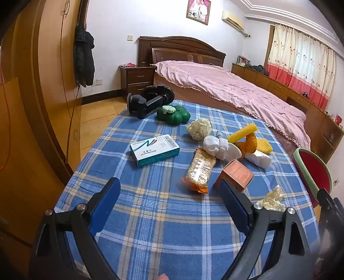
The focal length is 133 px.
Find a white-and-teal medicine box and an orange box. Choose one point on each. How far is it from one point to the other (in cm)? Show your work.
White-and-teal medicine box: pixel (155, 150), depth ≈ 24.9 cm
Orange box: pixel (237, 175), depth ≈ 18.7 cm
Difference across the image ≈ 13.9 cm
Depth difference = 24.9 − 18.7 = 6.2 cm
Distance = √(difference across the image² + depth difference²) = √(13.9² + 6.2²) = 15.2 cm
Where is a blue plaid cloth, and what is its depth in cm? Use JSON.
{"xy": [163, 215], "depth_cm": 17.0}
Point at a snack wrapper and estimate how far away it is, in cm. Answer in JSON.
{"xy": [200, 170], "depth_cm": 22.0}
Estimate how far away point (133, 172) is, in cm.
22.6
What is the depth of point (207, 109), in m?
0.48
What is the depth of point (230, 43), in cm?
239.2
